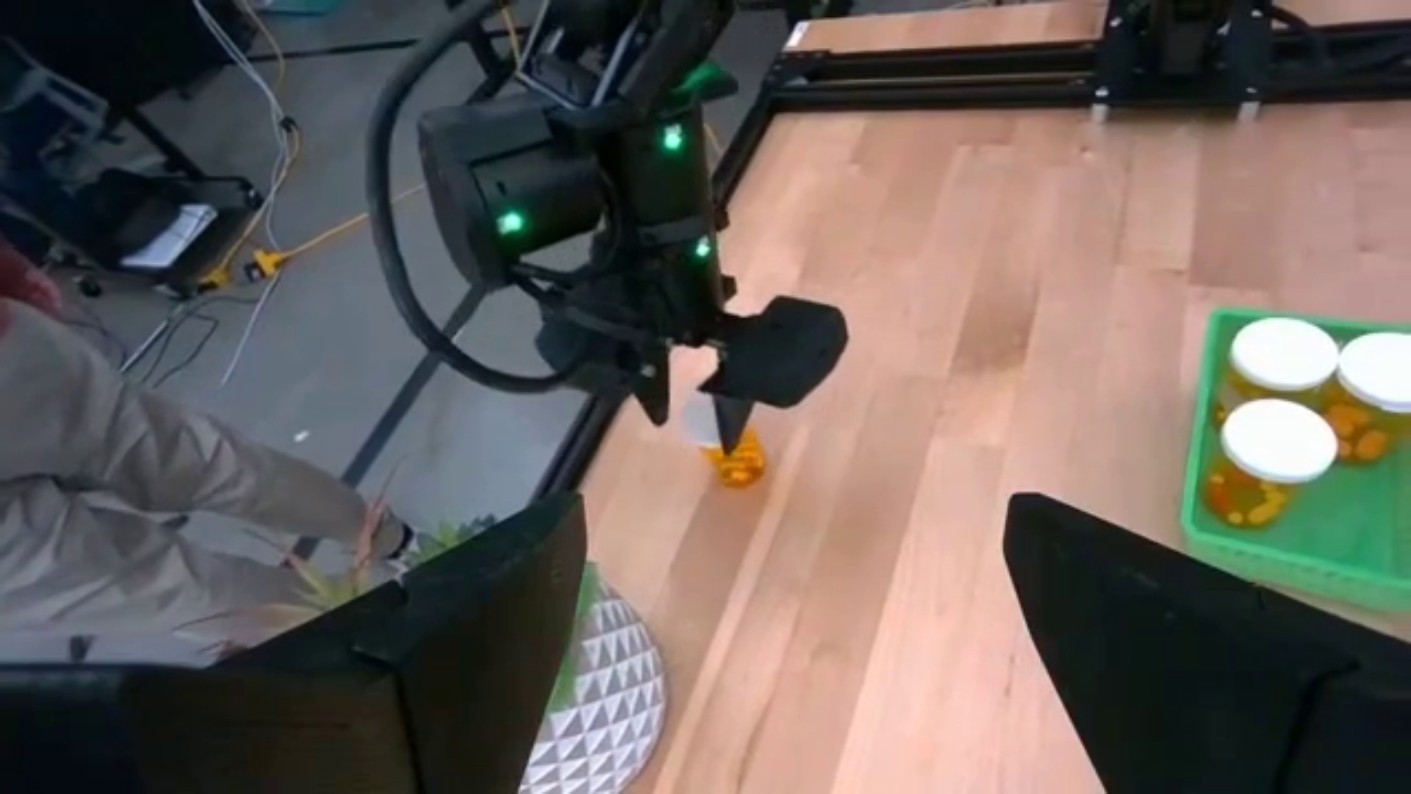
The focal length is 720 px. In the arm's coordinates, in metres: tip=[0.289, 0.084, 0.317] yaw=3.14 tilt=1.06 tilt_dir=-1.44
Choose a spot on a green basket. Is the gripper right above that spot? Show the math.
Green basket: at (1363, 508)
Spot straight below the gripper: below the image
Offset right in the image ≈ 0.276 m
Offset up in the image ≈ 0.144 m
Image right, in the arm's axes = (cos(yaw), sin(yaw)) = (cos(3.14), sin(3.14)) = (-1.000, 0.002)
Image up, in the arm's axes = (-sin(yaw), cos(yaw)) = (-0.002, -1.000)
Move = offset right · image right + offset up · image up = 0.276 · (-1.000, 0.002) + 0.144 · (-0.002, -1.000) = (-0.276, -0.143) m
Target = tip + move = (0.289, 0.084) + (-0.276, -0.143) = (0.013, -0.059) m
Length of the move = √((-0.276)² + (-0.143)²) = 0.311 m
Lined up (within 0.02 m)? 0.311 ≥ 0.02, so no
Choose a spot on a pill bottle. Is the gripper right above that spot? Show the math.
Pill bottle: at (1275, 455)
Spot straight below the gripper: below the image
Offset right in the image ≈ 0.214 m
Offset up in the image ≈ 0.146 m
Image right, in the arm's axes = (cos(yaw), sin(yaw)) = (cos(3.14), sin(3.14)) = (-1.000, 0.002)
Image up, in the arm's axes = (-sin(yaw), cos(yaw)) = (-0.002, -1.000)
Move = offset right · image right + offset up · image up = 0.214 · (-1.000, 0.002) + 0.146 · (-0.002, -1.000) = (-0.214, -0.146) m
Target = tip + move = (0.289, 0.084) + (-0.214, -0.146) = (0.075, -0.062) m
Length of the move = √((-0.214)² + (-0.146)²) = 0.259 m
Lined up (within 0.02 m)? 0.259 ≥ 0.02, so no
